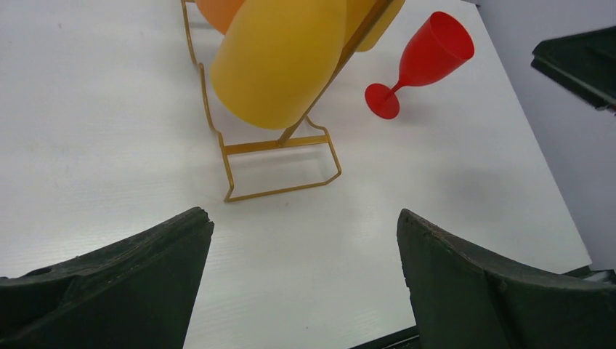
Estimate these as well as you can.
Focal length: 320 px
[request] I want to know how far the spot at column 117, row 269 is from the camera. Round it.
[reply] 8 cm
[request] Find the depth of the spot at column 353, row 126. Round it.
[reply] 53 cm
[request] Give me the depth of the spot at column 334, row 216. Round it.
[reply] 45 cm
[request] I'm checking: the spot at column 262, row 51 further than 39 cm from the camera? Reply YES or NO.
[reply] NO
